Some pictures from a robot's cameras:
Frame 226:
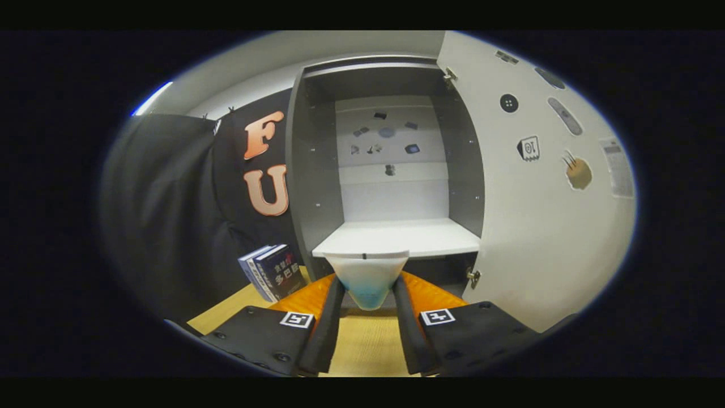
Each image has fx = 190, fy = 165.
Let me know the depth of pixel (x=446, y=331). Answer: Around 0.064 m.
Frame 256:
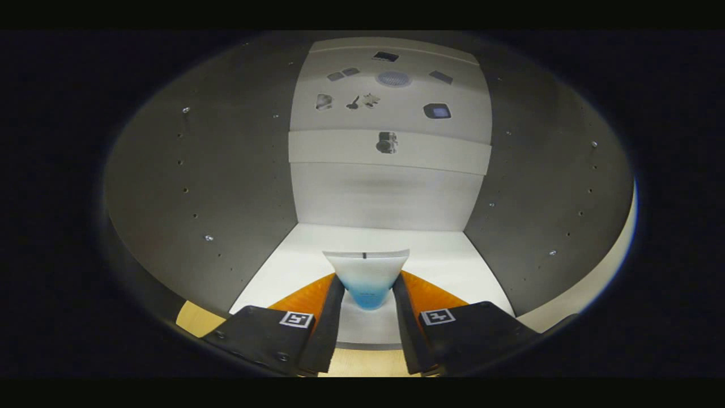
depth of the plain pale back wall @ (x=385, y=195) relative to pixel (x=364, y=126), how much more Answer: Around 0.053 m.
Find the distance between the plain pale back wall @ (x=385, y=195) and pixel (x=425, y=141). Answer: Around 0.130 m.
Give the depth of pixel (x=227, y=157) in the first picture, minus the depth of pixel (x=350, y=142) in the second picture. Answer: 0.588 m.
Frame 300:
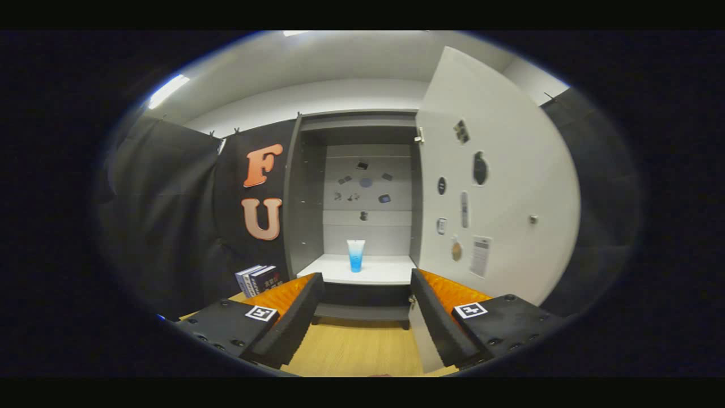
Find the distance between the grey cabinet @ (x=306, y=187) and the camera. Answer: Around 0.640 m.
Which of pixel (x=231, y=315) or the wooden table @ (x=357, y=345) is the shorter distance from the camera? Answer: Pixel (x=231, y=315).
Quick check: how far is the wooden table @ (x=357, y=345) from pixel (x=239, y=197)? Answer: Around 1.139 m.
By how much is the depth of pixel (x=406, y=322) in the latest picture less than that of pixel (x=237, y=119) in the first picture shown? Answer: 0.286 m.
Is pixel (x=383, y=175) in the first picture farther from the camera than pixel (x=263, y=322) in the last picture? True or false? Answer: True.
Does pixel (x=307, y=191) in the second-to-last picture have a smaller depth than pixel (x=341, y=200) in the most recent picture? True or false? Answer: True.
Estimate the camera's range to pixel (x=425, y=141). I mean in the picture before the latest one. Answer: Around 0.280 m.
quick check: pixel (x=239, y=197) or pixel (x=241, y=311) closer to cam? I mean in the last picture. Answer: Pixel (x=241, y=311).
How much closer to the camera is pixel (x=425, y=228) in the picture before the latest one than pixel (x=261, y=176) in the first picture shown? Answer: 0.504 m.
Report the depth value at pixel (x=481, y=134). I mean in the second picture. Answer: Around 0.258 m.
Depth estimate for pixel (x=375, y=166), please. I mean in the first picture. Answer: Around 0.679 m.
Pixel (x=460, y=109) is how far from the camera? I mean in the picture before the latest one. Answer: Around 0.245 m.
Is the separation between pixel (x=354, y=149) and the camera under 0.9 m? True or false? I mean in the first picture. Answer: True.
